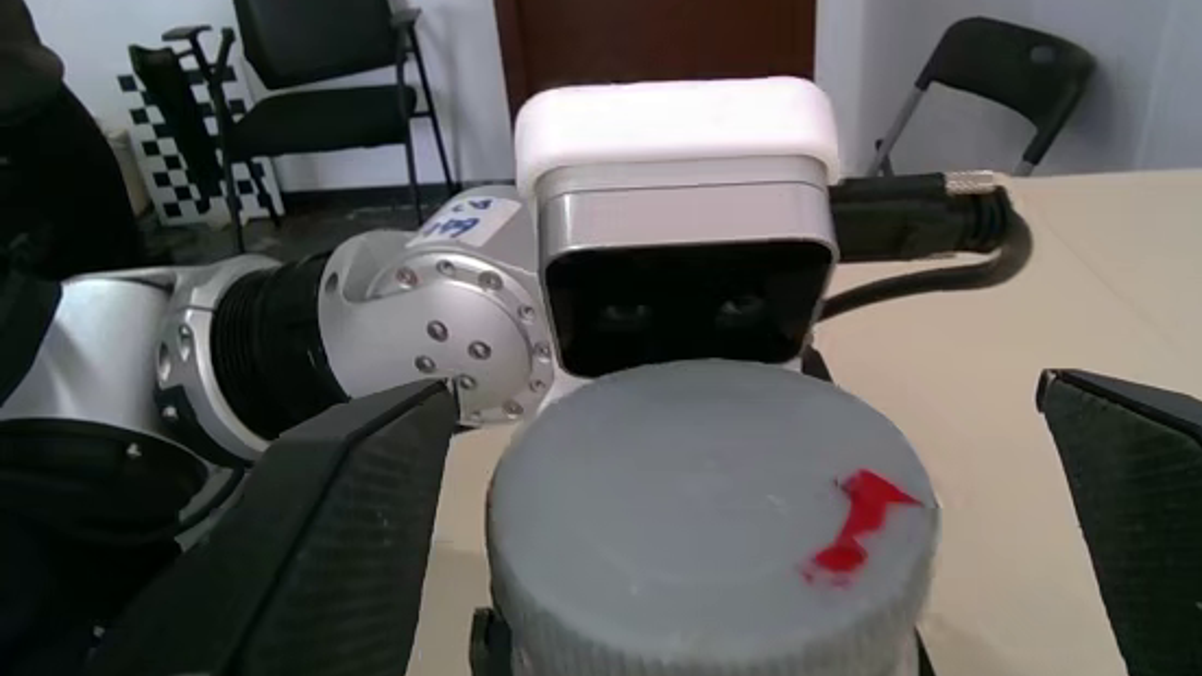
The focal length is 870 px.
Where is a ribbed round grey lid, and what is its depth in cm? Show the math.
Pixel: (714, 530)
Endpoints: (489, 542), (934, 542)
Apparent size = 934 - 489 = 445 px
Real size ≈ 4.2 cm
Depth = focal length * real size / apparent size = 870 * 4.2 / 445 = 8.2 cm
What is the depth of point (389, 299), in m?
0.23
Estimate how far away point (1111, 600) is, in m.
0.09
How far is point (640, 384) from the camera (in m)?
0.10
